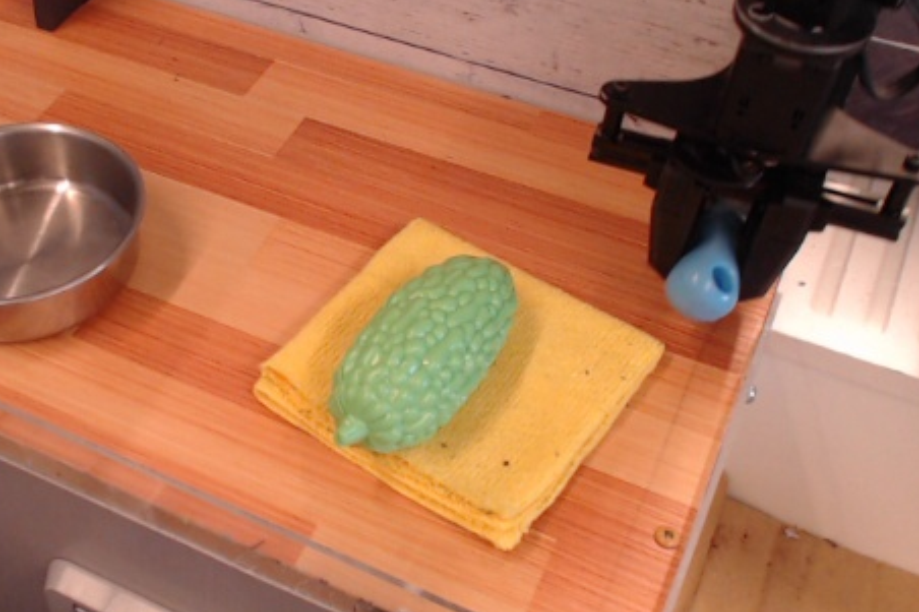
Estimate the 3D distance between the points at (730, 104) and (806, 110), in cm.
2.2
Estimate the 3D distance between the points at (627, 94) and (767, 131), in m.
0.046
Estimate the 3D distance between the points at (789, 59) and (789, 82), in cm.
0.8
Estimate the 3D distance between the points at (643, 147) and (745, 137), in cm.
3.7
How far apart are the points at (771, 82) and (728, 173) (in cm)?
4.4
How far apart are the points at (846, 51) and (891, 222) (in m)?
0.072
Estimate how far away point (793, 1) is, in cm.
35.6
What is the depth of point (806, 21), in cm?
35.6
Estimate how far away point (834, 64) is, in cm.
36.3
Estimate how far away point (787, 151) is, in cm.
38.8
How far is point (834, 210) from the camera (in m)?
0.403
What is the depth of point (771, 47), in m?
0.359
